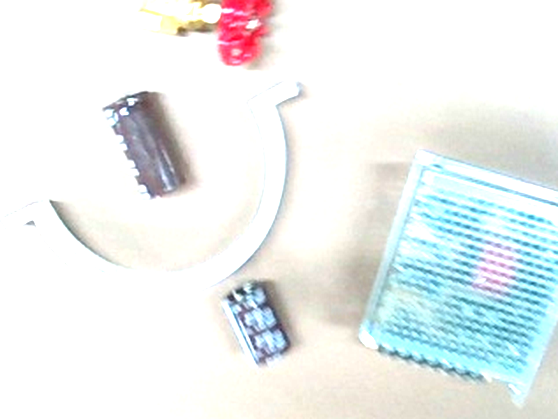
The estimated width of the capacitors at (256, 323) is 3cm.
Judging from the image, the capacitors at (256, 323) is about 5cm long.
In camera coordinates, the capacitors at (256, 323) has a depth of 43cm.
